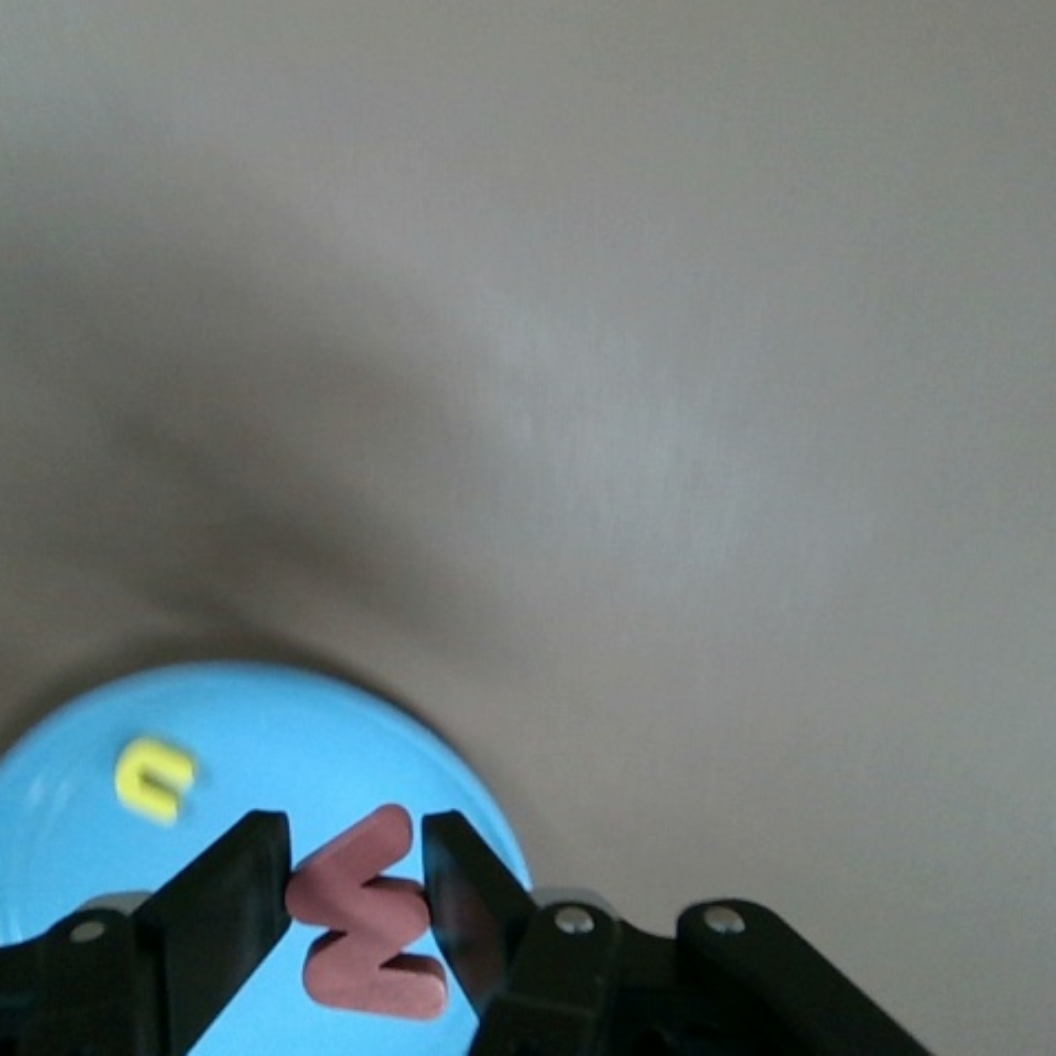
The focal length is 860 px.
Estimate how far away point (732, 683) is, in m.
0.284
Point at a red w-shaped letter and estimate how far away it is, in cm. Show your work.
Pixel: (363, 917)
Edges: (342, 833), (382, 1014)
Size in the image = sqrt((382 - 342)^2 + (1014 - 833)^2) = 185 px
Physical size: about 3.1 cm
Depth = focal length * physical size / size in the image = 860 * 3.1 / 185 = 14.4 cm
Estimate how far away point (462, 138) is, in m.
0.256
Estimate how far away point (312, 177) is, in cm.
25.9
